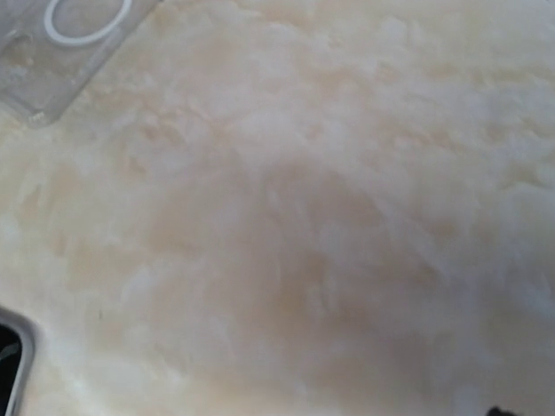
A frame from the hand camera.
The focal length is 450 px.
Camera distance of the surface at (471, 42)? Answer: about 21.5 centimetres
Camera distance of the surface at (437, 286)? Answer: about 18.2 centimetres
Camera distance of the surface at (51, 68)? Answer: about 22.9 centimetres
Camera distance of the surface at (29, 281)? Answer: about 19.5 centimetres
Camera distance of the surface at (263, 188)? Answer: about 20.0 centimetres
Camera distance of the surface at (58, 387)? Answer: about 18.0 centimetres
